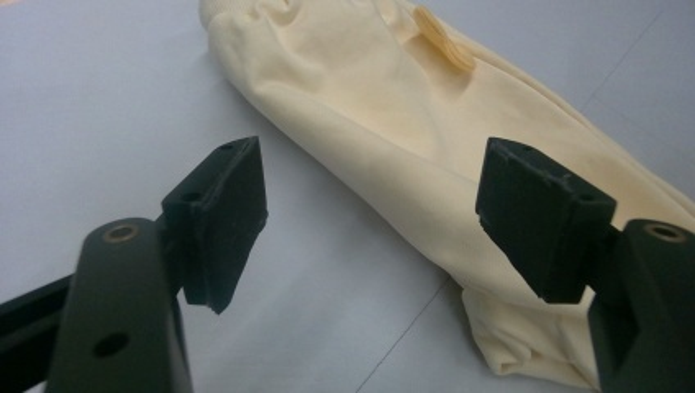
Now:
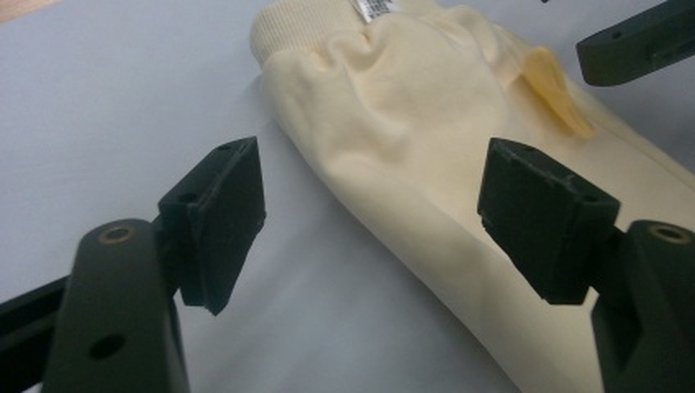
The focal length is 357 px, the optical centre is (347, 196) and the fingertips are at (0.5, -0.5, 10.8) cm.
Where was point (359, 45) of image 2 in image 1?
[279, 5]
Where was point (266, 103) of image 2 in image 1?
[213, 61]
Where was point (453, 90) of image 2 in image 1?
[354, 37]
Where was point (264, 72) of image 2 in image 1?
[209, 33]
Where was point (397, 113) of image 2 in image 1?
[312, 55]
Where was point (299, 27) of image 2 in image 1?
out of view
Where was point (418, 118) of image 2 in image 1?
[329, 59]
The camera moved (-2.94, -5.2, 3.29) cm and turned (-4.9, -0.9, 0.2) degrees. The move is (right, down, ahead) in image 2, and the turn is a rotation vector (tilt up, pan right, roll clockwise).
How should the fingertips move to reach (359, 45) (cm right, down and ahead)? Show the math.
Same point in image 1: (279, 5)
Lens distortion: small
With the camera's turn undone = (279, 5) rotated by (4.9, 0.9, -0.2) degrees = (281, -35)
Parallax in y = -35 - 45 = -80 px
Pixels from centre = -35 - 196 = -231 px
Depth = (focal length * move down - pixels from centre * move ahead) / parallax = (357 * (-5.2) - (-231) * 3.29) / (-80) = (-1856.4 - (-759.99)) / (-80) = -1096.41 / (-80) = 13.7 cm
Right of the camera = (x - centre x) * depth / focal length = (359 - 347) * 13.7 / 357 = 0.5 cm
Down from the camera = (y - centre y) * depth / focal length = (45 - 196) * 13.7 / 357 = -5.8 cm
From the fingertips = (right, down, depth) - fingertips = (0.5, -5.8, 13.7) - (0.5, -0.5, 10.8) = (0.0, -5.3, 2.9) cm
Between the fingers? no
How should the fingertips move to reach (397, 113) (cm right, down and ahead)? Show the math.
Same point in image 1: (312, 55)
Lens distortion: small
With the camera's turn undone = (312, 55) rotated by (4.9, 0.9, -0.2) degrees = (316, 19)
Parallax in y = 19 - 113 = -94 px
Pixels from centre = 19 - 196 = -177 px
Depth = (focal length * move down - pixels from centre * move ahead) / parallax = (357 * (-5.2) - (-177) * 3.29) / (-94) = (-1856.4 - (-582.33)) / (-94) = -1274.07 / (-94) = 13.6 cm
Right of the camera = (x - centre x) * depth / focal length = (397 - 347) * 13.6 / 357 = 1.9 cm
Down from the camera = (y - centre y) * depth / focal length = (113 - 196) * 13.6 / 357 = -3.2 cm
From the fingertips = (right, down, depth) - fingertips = (1.9, -3.2, 13.6) - (0.5, -0.5, 10.8) = (1.4, -2.7, 2.8) cm
Between the fingers? no
